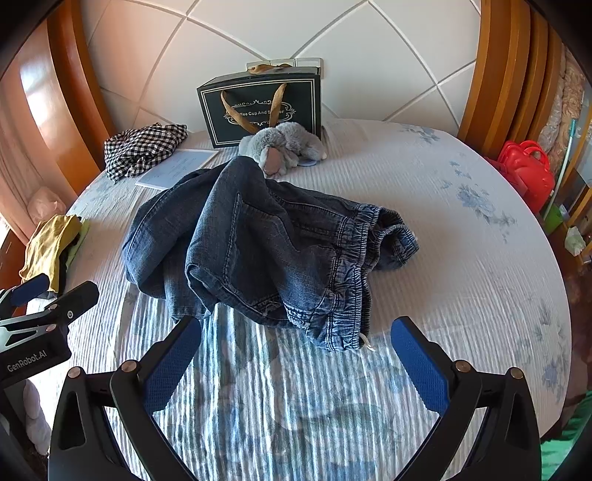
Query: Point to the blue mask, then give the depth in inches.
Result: No blue mask in view.
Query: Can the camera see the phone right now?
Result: No.
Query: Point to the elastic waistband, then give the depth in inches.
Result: 351,267, 9.5 inches
